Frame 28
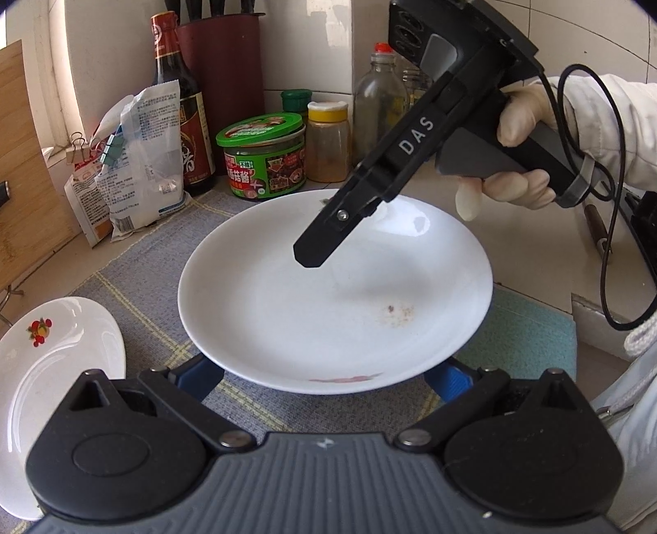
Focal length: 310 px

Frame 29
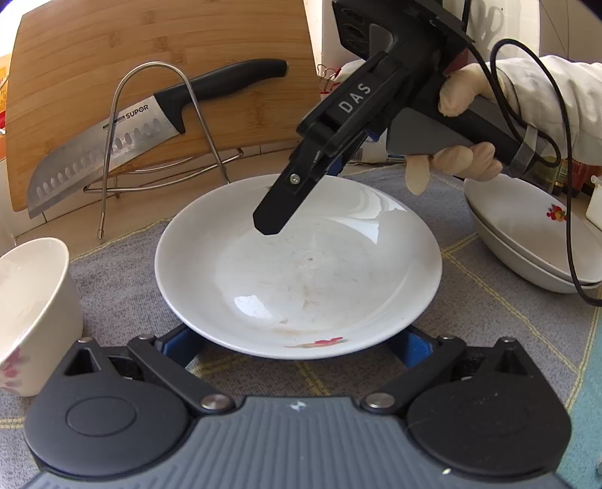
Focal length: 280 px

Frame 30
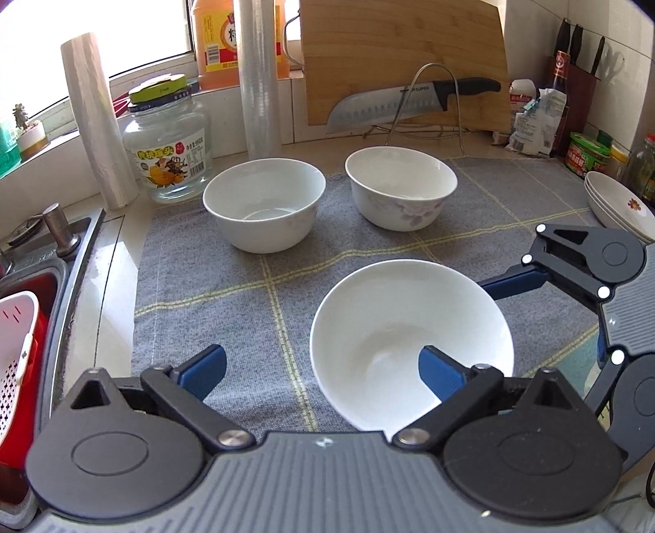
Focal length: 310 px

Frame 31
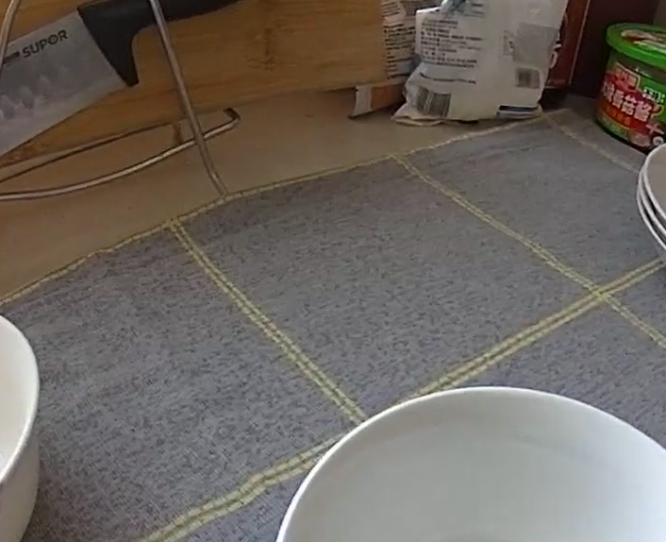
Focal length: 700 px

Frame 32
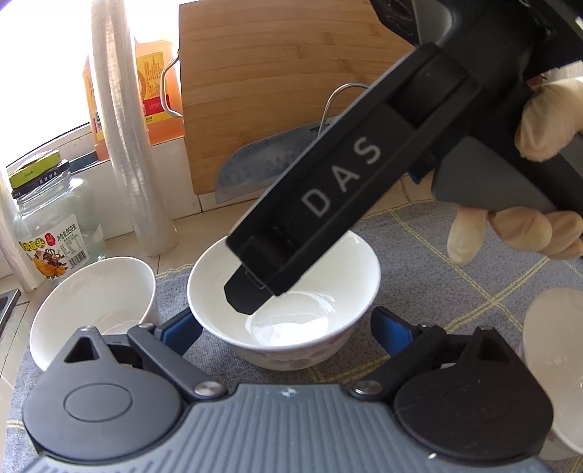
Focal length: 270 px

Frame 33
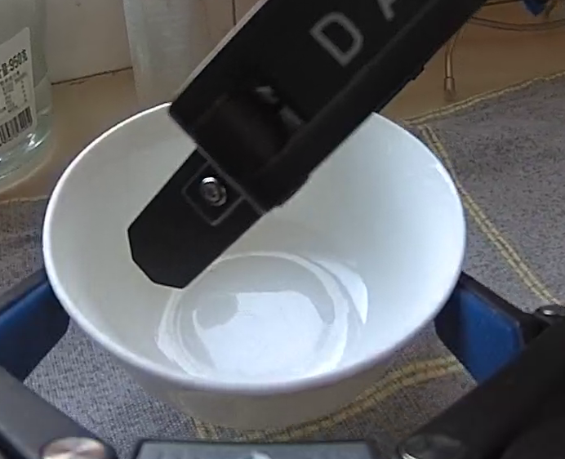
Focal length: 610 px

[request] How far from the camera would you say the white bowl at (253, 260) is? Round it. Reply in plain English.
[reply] The camera is separated from the white bowl at (253, 260) by 19 centimeters.
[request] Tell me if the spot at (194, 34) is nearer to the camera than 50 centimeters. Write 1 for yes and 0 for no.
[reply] 1
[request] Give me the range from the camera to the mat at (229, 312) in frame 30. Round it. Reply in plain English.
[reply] From the lens, the mat at (229, 312) in frame 30 is about 22 centimeters away.
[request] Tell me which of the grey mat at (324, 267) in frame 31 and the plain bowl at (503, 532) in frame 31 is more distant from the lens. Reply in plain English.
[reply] Of the grey mat at (324, 267) in frame 31 and the plain bowl at (503, 532) in frame 31, the one sitting further away is the grey mat.
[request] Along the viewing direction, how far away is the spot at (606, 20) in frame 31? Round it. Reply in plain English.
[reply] The spot at (606, 20) in frame 31 appears at a camera distance of 51 centimeters.
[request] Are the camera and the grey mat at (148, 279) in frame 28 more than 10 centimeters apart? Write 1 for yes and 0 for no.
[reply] 1
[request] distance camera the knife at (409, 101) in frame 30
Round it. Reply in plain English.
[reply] The camera is separated from the knife at (409, 101) in frame 30 by 36 centimeters.
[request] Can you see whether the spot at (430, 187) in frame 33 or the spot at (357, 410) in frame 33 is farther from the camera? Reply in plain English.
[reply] For the spot at (430, 187) in frame 33 versus the spot at (357, 410) in frame 33, the deeper object is the spot at (357, 410) in frame 33.
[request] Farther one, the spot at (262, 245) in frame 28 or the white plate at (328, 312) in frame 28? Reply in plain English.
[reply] Of the pair the spot at (262, 245) in frame 28 and the white plate at (328, 312) in frame 28, the one farther out is the spot at (262, 245) in frame 28.
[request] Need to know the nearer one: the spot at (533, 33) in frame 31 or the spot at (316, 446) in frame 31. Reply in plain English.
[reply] The spot at (533, 33) in frame 31 and the spot at (316, 446) in frame 31 differ in depth, and the closer of them is the spot at (316, 446) in frame 31.
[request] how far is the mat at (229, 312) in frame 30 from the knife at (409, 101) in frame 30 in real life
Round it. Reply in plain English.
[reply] Straight-line distance, the knife at (409, 101) in frame 30 to the mat at (229, 312) in frame 30: 36 centimeters.
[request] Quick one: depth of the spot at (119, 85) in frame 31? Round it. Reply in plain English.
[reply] From where the picture was taken, the spot at (119, 85) in frame 31 is about 32 centimeters away.
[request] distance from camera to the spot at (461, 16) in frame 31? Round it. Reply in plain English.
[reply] The camera is separated from the spot at (461, 16) in frame 31 by 44 centimeters.
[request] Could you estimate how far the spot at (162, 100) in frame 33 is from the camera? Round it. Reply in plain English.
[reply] Seen from the camera, the spot at (162, 100) in frame 33 lies at a depth of 33 centimeters.
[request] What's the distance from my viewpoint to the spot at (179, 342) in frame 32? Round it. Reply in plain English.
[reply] The camera depth at the spot at (179, 342) in frame 32 is 11 centimeters.
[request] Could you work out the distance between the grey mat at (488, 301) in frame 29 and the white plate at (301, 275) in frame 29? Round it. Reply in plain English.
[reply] The grey mat at (488, 301) in frame 29 and the white plate at (301, 275) in frame 29 are 14 centimeters apart.
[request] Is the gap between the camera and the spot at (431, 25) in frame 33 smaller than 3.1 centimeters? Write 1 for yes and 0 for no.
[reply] 0
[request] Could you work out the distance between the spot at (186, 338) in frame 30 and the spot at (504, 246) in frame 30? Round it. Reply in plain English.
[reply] distance from the spot at (186, 338) in frame 30 to the spot at (504, 246) in frame 30 is roughly 31 centimeters
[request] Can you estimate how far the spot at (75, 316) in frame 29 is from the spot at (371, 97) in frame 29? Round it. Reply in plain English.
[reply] The estimated distance from the spot at (75, 316) in frame 29 to the spot at (371, 97) in frame 29 is 20 centimeters.
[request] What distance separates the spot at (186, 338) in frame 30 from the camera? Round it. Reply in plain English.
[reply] The photo places the spot at (186, 338) in frame 30 at a depth of 21 centimeters.
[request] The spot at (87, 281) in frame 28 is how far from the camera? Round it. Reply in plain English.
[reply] From the lens, the spot at (87, 281) in frame 28 is about 25 centimeters away.
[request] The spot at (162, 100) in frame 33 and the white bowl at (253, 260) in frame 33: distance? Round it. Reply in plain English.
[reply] A straight line from the spot at (162, 100) in frame 33 to the white bowl at (253, 260) in frame 33 would be 17 centimeters long.
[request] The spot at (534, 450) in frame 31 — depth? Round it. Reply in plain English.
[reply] The estimated depth of the spot at (534, 450) in frame 31 from the camera is 17 centimeters.
